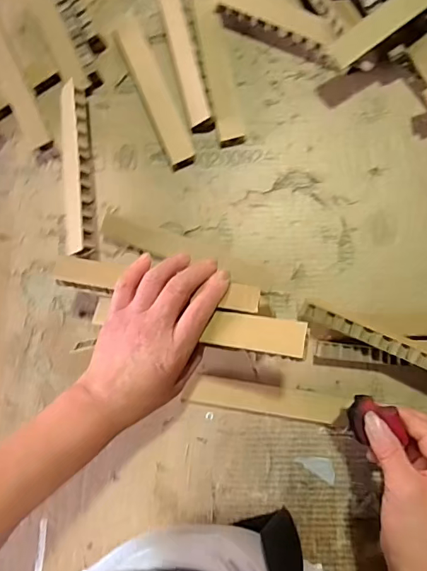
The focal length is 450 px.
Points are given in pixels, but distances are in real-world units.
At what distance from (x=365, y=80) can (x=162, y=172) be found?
26.1 cm

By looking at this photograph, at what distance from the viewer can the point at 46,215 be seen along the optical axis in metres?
0.539

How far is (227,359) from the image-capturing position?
50.2 centimetres

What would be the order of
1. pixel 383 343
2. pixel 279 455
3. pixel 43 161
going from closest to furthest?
pixel 383 343, pixel 279 455, pixel 43 161

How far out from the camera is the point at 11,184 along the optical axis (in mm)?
548

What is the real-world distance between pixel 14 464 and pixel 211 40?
48.8 centimetres

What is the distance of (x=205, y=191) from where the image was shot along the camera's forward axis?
0.525 metres

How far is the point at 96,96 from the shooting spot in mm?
548

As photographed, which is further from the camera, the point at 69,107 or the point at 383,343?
the point at 69,107

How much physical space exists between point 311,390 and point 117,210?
0.990ft

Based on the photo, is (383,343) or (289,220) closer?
(383,343)

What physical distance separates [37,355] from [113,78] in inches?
13.79

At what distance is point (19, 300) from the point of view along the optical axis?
52.9cm

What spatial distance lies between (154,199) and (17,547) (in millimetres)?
418

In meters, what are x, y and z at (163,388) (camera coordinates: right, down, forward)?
(-0.042, 0.085, 0.377)

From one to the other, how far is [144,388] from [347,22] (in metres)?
0.443

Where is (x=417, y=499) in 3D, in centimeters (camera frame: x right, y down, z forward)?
(15.8, 16.4, 35.2)

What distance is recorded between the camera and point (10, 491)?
329 mm

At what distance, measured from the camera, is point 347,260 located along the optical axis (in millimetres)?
504

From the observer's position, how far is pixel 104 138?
54.3 cm

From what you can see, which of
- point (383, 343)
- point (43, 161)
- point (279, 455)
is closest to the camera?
point (383, 343)

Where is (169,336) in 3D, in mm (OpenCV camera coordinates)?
(-36, 42, 370)
